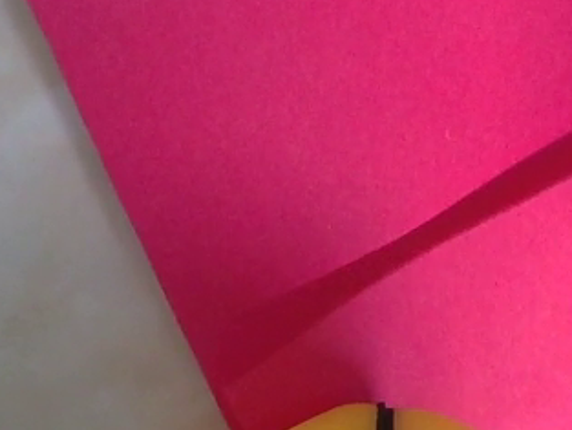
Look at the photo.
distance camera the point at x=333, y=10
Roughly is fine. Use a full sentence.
From the viewpoint of this photo, the point at x=333, y=10 is 0.10 m away.
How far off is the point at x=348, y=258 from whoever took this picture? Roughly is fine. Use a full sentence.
From where the picture was taken, the point at x=348, y=258 is about 0.10 m away.
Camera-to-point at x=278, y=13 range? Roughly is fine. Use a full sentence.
The camera's distance to the point at x=278, y=13 comes out to 0.10 m.
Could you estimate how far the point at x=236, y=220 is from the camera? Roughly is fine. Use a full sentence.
Looking through the camera, the point at x=236, y=220 is about 0.10 m away.
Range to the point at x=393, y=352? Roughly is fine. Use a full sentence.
The distance from the camera to the point at x=393, y=352 is 0.10 m.
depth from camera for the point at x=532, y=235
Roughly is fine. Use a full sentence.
From where the picture was taken, the point at x=532, y=235 is about 0.11 m away.
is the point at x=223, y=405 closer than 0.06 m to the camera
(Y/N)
N
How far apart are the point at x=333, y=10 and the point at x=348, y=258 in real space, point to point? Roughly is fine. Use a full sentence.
The Euclidean distance from the point at x=333, y=10 to the point at x=348, y=258 measures 0.03 m.
